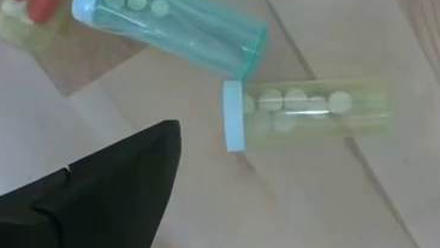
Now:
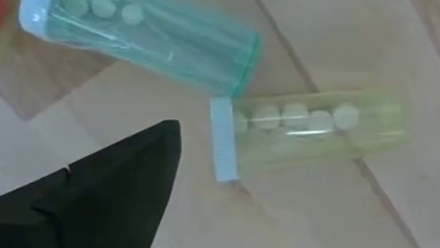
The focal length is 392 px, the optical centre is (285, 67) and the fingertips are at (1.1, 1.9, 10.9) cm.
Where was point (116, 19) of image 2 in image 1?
[147, 11]
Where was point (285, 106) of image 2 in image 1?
[287, 91]
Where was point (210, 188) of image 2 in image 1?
[219, 161]
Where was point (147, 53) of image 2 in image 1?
[172, 40]
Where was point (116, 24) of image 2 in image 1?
[147, 15]
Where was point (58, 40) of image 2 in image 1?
[100, 26]
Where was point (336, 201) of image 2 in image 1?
[329, 177]
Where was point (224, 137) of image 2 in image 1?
[234, 115]
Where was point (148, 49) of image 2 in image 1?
[173, 37]
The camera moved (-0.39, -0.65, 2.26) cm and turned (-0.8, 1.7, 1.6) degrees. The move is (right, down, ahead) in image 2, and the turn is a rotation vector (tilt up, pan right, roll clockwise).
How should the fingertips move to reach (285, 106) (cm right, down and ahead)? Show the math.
Same point in image 1: (287, 91)
Lens distortion: small
With the camera's turn undone = (287, 91) rotated by (0.8, -1.7, -1.6) degrees = (276, 86)
Parallax in y = 86 − 106 = -20 px
Pixels from centre = 86 − 67 = 19 px
Depth = (focal length × move down − pixels from centre × move ahead) / parallax = (392 × (-0.65) − 19 × 2.26) / (-20) = (-254.8 − 42.94) / (-20) = -297.74 / (-20) = 14.9 cm
Right of the camera = (x − centre x) × depth / focal length = (285 − 285) × 14.9 / 392 = 0.0 cm
Down from the camera = (y − centre y) × depth / focal length = (106 − 67) × 14.9 / 392 = 1.5 cm
From the fingertips = (right, down, depth) − fingertips = (0.0, 1.5, 14.9) − (1.1, 1.9, 10.9) = (-1.1, -0.4, 4.0) cm
Would the fingertips close on that exact spot? no
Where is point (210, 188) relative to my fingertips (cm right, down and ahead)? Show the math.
Same point in image 1: (219, 161)
Lens distortion: small
With the camera's turn undone = (219, 161) rotated by (0.8, -1.7, -1.6) degrees = (210, 158)
Parallax in y = 158 − 188 = -30 px
Pixels from centre = 158 − 67 = 91 px
Depth = (focal length × move down − pixels from centre × move ahead) / parallax = (392 × (-0.65) − 91 × 2.26) / (-30) = (-254.8 − 205.66) / (-30) = -460.46 / (-30) = 15.3 cm
Right of the camera = (x − centre x) × depth / focal length = (210 − 285) × 15.3 / 392 = -2.9 cm
Down from the camera = (y − centre y) × depth / focal length = (188 − 67) × 15.3 / 392 = 4.7 cm
From the fingertips = (right, down, depth) − fingertips = (-2.9, 4.7, 15.3) − (1.1, 1.9, 10.9) = (-4.0, 2.8, 4.4) cm
Would the fingertips close on that exact spot? no
